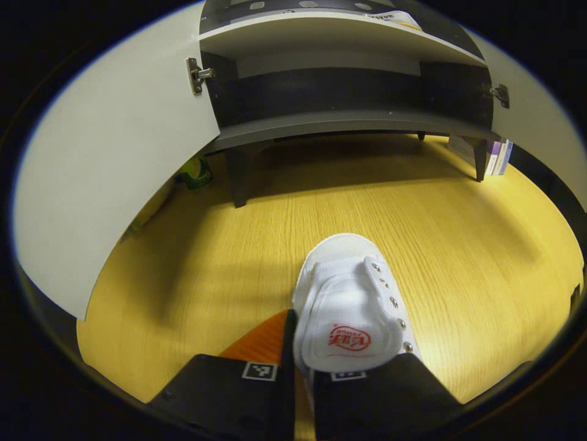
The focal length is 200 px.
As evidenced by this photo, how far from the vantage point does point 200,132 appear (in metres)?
0.164

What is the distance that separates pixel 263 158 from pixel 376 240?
324mm

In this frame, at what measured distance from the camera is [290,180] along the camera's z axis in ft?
1.052

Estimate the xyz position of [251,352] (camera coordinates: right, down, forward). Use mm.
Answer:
(-24, 80, 80)

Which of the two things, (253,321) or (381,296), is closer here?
(381,296)

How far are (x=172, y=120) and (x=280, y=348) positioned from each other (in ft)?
0.654

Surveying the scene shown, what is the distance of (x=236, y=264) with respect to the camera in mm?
208

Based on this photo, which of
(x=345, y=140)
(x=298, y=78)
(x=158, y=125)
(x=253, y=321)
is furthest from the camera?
(x=345, y=140)

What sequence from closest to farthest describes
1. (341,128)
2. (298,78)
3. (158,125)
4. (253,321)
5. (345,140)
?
(158,125), (253,321), (341,128), (298,78), (345,140)

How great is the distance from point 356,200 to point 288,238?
0.369ft

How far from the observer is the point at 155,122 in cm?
9.8

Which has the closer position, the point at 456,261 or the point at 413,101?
the point at 456,261

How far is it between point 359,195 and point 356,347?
9.07 inches

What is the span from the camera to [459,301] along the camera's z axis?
0.405ft

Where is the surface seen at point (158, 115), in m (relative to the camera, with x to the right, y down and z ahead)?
(-0.104, -0.090, 0.100)

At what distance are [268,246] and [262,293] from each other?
0.211 feet

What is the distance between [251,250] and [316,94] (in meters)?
0.374

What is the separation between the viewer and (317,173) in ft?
1.078

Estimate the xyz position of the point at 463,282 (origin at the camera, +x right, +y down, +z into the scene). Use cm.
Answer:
(17.8, 7.4, 13.6)

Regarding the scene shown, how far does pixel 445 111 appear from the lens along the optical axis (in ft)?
0.831

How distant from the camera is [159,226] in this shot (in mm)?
289

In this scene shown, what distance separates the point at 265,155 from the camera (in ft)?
1.424

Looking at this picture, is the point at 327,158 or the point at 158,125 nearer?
the point at 158,125
